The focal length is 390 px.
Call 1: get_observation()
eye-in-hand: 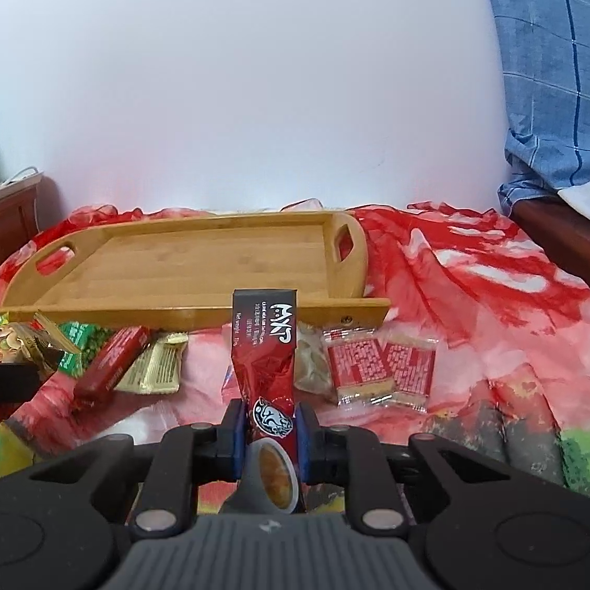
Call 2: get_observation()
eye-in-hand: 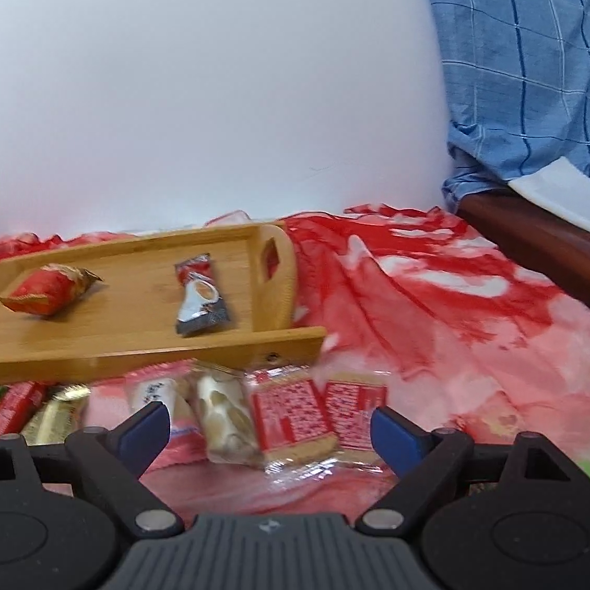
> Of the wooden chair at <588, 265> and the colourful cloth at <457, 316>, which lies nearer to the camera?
The colourful cloth
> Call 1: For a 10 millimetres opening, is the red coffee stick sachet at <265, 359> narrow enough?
No
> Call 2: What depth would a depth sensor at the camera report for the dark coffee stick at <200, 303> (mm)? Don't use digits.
Two hundred sixty-eight millimetres
